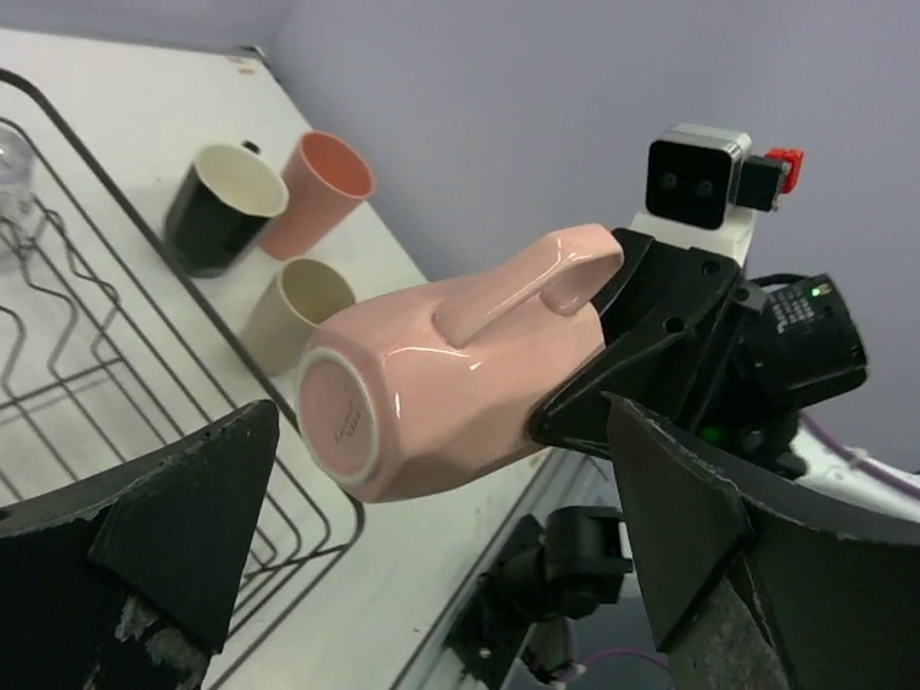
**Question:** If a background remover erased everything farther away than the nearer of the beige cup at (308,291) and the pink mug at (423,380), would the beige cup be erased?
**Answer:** Yes

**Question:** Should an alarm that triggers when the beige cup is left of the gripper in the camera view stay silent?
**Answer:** No

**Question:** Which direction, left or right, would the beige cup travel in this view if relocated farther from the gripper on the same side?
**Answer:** Left

